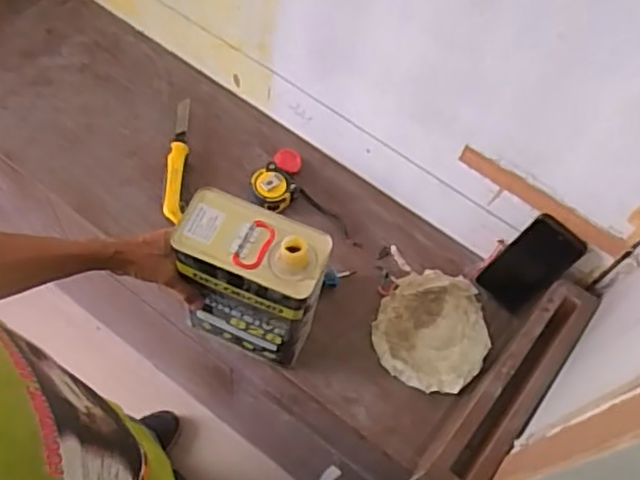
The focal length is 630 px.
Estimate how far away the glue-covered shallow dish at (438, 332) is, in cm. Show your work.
Endpoints: (431, 269), (431, 393)
True size ≈ 17.8 cm
Size in pixels = 393 - 269 = 124 px
Distance from the camera = focal length × true size / size in pixels = 630 × 17.8 / 124 = 90.4 cm
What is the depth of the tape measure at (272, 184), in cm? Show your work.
Endpoints: (252, 173), (291, 203)
True size ≈ 7.8 cm
Size in pixels = √((291 - 252)² + (203 - 173)²) = 49 px
Distance from the camera = focal length × true size / size in pixels = 630 × 7.8 / 49 = 100.3 cm
